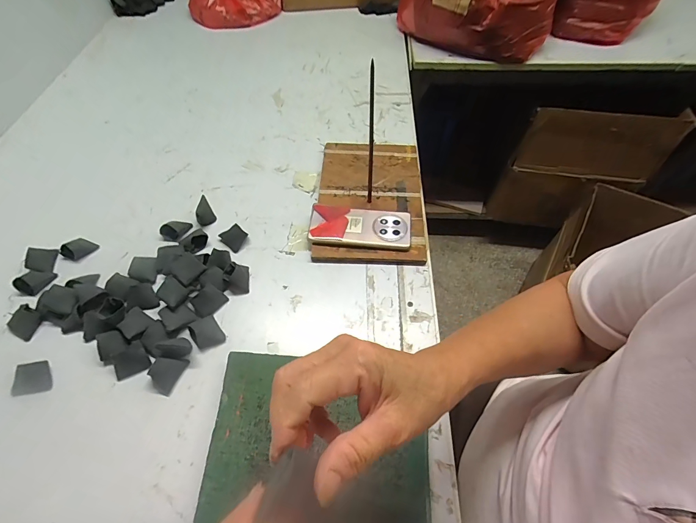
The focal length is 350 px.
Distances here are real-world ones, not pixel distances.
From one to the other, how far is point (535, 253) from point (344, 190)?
1.168 m

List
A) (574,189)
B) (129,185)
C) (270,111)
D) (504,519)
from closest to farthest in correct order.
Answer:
(504,519) → (129,185) → (270,111) → (574,189)

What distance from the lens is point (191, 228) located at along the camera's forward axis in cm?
58.6

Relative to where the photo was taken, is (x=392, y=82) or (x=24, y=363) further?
(x=392, y=82)

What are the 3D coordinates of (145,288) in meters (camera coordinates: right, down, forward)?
(-0.294, 0.039, 0.505)

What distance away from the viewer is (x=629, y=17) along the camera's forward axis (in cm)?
86.4

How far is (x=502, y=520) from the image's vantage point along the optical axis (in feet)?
1.071

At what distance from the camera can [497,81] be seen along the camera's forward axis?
0.889 meters

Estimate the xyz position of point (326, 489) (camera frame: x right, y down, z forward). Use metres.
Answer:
(-0.011, 0.112, 0.171)

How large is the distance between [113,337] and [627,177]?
1376 millimetres

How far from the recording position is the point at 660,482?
0.652 feet

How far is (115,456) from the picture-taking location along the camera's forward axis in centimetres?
39.5

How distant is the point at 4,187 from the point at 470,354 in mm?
868

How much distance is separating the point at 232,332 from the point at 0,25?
104.8 centimetres

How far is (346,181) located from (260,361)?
0.349 meters

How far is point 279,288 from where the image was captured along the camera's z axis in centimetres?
51.9

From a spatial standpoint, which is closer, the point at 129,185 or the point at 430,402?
the point at 430,402

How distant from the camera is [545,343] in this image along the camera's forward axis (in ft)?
0.959

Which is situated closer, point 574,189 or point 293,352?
point 293,352

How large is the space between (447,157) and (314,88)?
1.915 feet

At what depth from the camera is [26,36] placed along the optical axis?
892mm

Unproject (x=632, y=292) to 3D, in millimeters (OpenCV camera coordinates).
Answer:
(214, 23, 262)

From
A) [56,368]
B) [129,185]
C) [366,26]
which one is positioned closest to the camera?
[56,368]
